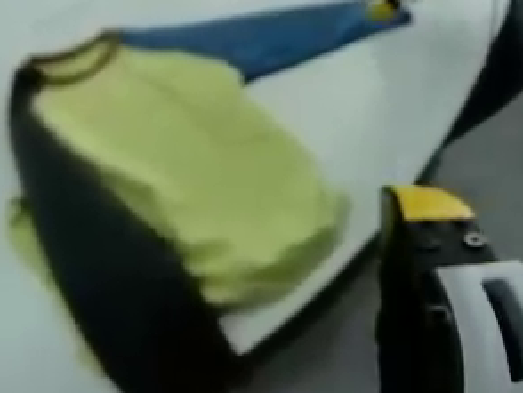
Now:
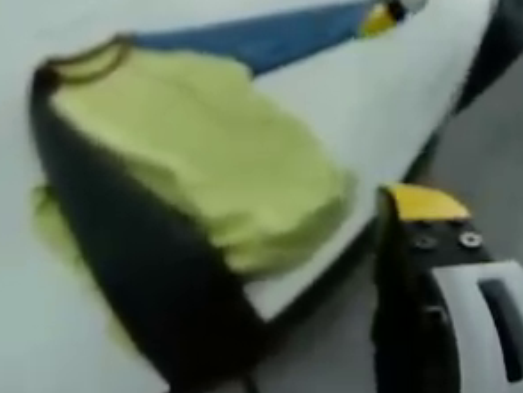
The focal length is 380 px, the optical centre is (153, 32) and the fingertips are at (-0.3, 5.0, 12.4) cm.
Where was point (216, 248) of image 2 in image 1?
[191, 276]
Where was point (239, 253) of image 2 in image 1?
[215, 284]
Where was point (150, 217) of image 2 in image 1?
[125, 236]
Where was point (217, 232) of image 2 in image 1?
[194, 259]
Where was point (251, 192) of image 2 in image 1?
[234, 218]
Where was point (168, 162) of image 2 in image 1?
[147, 177]
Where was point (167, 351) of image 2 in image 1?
[137, 376]
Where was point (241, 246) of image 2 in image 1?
[218, 277]
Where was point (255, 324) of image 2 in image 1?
[228, 356]
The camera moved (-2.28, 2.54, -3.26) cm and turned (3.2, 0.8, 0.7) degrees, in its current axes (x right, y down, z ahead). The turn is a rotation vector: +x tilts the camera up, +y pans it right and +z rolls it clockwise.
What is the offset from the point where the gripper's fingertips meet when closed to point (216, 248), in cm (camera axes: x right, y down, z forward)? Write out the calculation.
Same point in image 1: (191, 276)
Lens distortion: too large to triangulate
Depth by eye ≈ 27.0 cm
Right of the camera ≈ 5.1 cm
Down from the camera ≈ 17.5 cm
Offset = (right, down, depth) − fingertips = (5.1, 17.5, 27.0) − (-0.3, 5.0, 12.4) = (5.4, 12.5, 14.6) cm
Would closing now pinch that exact spot? no
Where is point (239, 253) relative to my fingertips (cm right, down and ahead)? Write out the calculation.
Same point in image 1: (215, 284)
Lens distortion: too large to triangulate
Depth by eye ≈ 26.0 cm
Right of the camera ≈ 6.8 cm
Down from the camera ≈ 17.6 cm
Offset = (right, down, depth) − fingertips = (6.8, 17.6, 26.0) − (-0.3, 5.0, 12.4) = (7.1, 12.6, 13.6) cm
Would closing now pinch that exact spot? no
